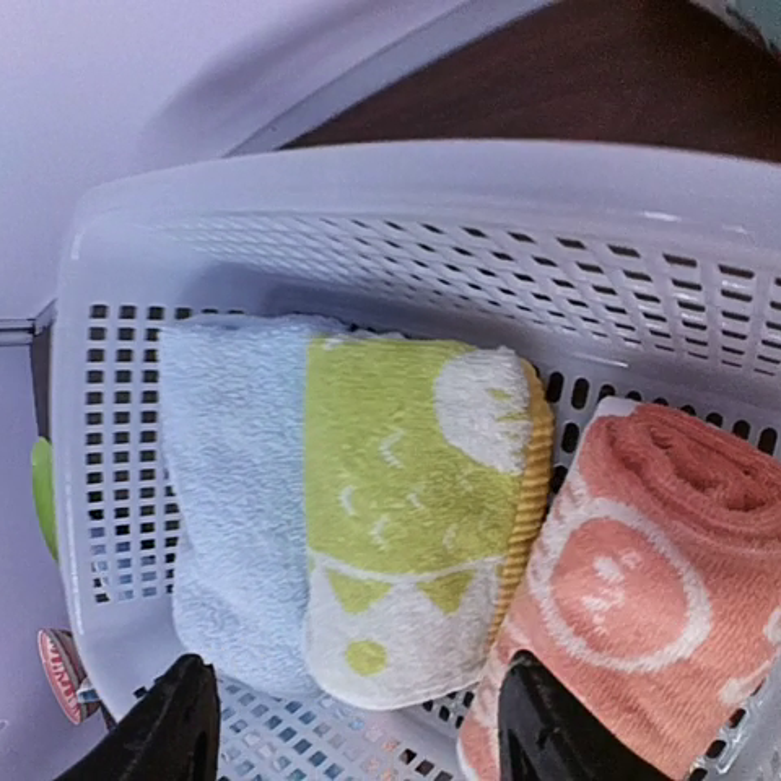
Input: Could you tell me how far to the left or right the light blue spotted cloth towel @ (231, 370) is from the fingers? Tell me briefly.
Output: Approximately 1.8 inches left.
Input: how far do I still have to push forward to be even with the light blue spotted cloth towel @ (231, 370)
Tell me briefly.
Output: 5.2 inches from the fingertips.
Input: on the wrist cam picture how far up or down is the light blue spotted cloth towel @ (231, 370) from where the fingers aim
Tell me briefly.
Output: A correction of 0.4 inches up.
